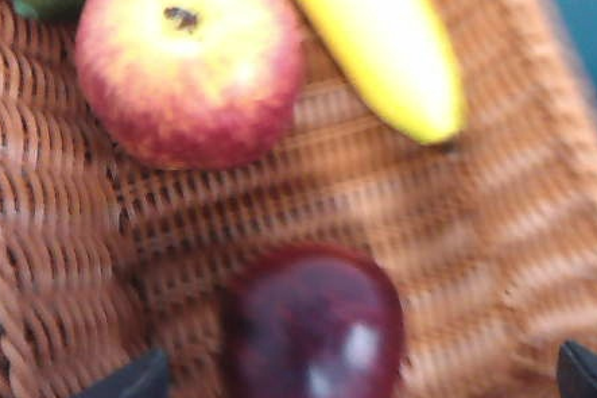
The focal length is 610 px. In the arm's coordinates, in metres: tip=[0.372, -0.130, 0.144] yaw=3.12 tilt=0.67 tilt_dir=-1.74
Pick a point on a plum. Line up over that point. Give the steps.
Plum: pixel (313, 343)
Going straight down, the gripper lands at: (351, 375)
Error right in the image: about -0.011 m
Error up in the image: about 0.009 m
Image right, in the arm's axes = (cos(yaw), sin(yaw)) = (cos(3.12), sin(3.12)) = (-1.000, 0.022)
Image up, in the arm's axes = (-sin(yaw), cos(yaw)) = (-0.022, -1.000)
Move = error right * image right + error up * image up = -0.011 * (-1.000, 0.022) + 0.009 * (-0.022, -1.000) = (0.011, -0.009) m
Target = tip + move = (0.372, -0.130) + (0.011, -0.009) = (0.383, -0.139) m
Distance to move = sqrt(0.011^2 + (-0.009)^2) = 0.014 m
Lined up to begin with (within 0.02 m)? 0.014 < 0.02, so yes
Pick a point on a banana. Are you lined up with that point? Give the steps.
Banana: pixel (349, 6)
Going straight down, the gripper lands at: (351, 375)
Error right in the image: about 0.000 m
Error up in the image: about 0.126 m
Image right, in the arm's axes = (cos(yaw), sin(yaw)) = (cos(3.12), sin(3.12)) = (-1.000, 0.022)
Image up, in the arm's axes = (-sin(yaw), cos(yaw)) = (-0.022, -1.000)
Move = error right * image right + error up * image up = 0.000 * (-1.000, 0.022) + 0.126 * (-0.022, -1.000) = (-0.003, -0.126) m
Target = tip + move = (0.372, -0.130) + (-0.003, -0.126) = (0.369, -0.256) m
Distance to move = sqrt((-0.003)^2 + (-0.126)^2) = 0.126 m
Lined up (within 0.02 m)? 0.126 >= 0.02, so no
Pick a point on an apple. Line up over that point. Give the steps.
Apple: pixel (187, 53)
Going straight down, the gripper lands at: (351, 375)
Error right in the image: about -0.048 m
Error up in the image: about 0.088 m
Image right, in the arm's axes = (cos(yaw), sin(yaw)) = (cos(3.12), sin(3.12)) = (-1.000, 0.022)
Image up, in the arm's axes = (-sin(yaw), cos(yaw)) = (-0.022, -1.000)
Move = error right * image right + error up * image up = -0.048 * (-1.000, 0.022) + 0.088 * (-0.022, -1.000) = (0.046, -0.089) m
Target = tip + move = (0.372, -0.130) + (0.046, -0.089) = (0.418, -0.219) m
Distance to move = sqrt(0.046^2 + (-0.089)^2) = 0.100 m
Lined up to begin with (within 0.02 m)? 0.100 >= 0.02, so no
